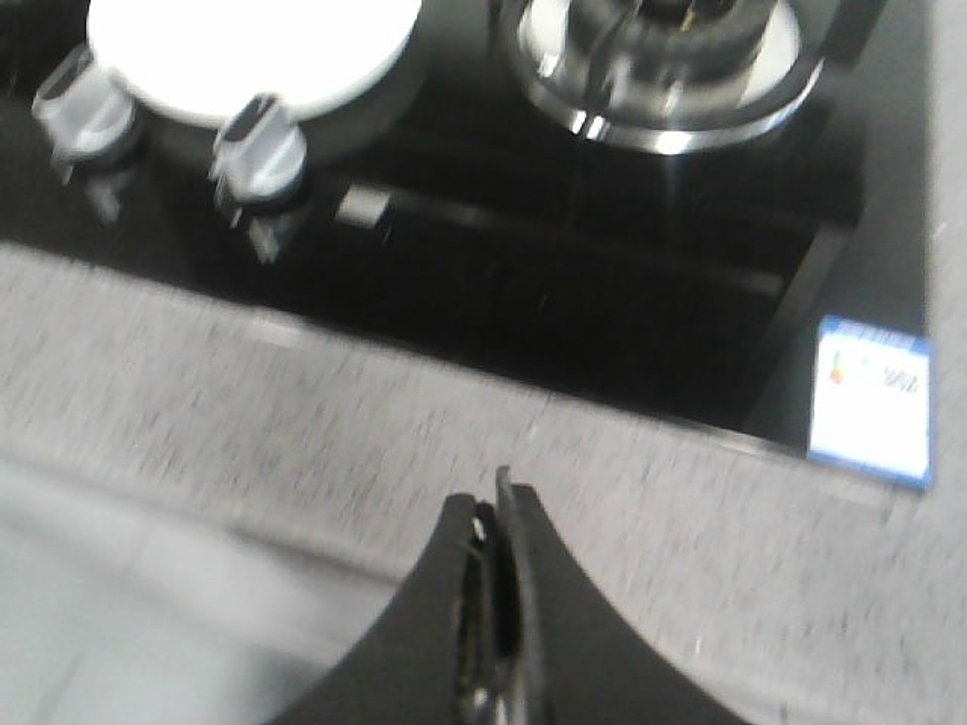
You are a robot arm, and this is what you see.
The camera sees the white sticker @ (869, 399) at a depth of 30.5 centimeters.
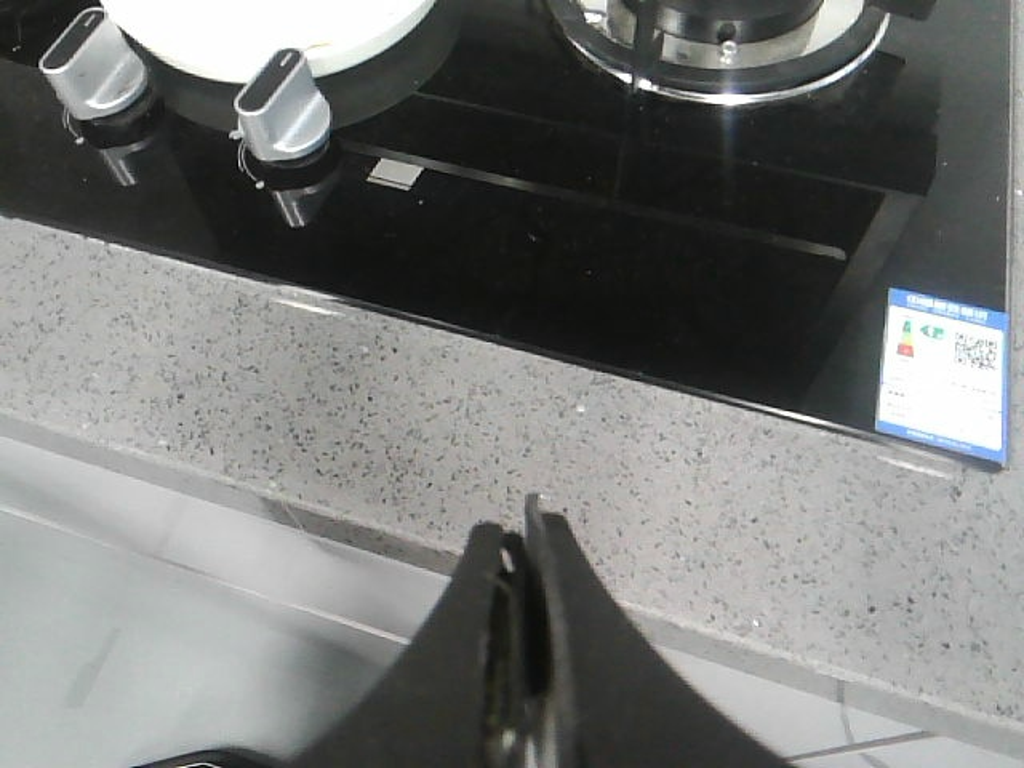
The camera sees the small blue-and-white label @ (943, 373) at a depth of 30.1 centimeters.
